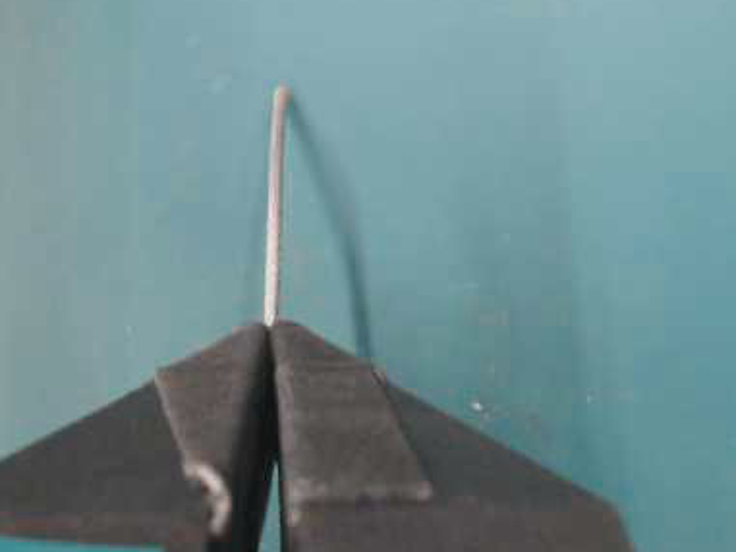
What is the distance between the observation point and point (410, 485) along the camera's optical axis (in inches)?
3.76

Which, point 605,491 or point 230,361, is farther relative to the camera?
point 605,491

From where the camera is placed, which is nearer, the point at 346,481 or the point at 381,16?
the point at 346,481

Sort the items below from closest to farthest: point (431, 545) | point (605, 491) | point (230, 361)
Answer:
point (431, 545)
point (230, 361)
point (605, 491)

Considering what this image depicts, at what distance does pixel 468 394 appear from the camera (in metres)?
0.193

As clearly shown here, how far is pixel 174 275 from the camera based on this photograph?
196mm

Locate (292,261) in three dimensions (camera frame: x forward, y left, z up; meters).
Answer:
(0.197, 0.012, 0.002)

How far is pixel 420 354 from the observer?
0.637 feet

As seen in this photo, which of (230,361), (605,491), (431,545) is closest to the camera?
(431,545)

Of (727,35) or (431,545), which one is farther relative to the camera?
(727,35)

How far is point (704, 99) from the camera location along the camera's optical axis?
0.676 feet

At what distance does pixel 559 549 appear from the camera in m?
0.084

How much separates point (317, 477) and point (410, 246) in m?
0.102

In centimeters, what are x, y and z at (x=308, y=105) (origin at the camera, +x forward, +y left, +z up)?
(20.4, 1.0, 2.8)

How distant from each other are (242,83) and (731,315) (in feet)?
0.279

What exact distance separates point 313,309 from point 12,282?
0.156 feet

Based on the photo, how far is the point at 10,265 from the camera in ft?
0.639

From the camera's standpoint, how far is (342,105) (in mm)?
204

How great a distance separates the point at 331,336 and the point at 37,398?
0.046 m

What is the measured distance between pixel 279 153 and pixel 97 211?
30 mm

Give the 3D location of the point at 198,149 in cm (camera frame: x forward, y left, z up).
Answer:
(20.1, 2.7, 2.0)

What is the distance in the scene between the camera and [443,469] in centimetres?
9.9

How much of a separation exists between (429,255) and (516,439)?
0.031 meters
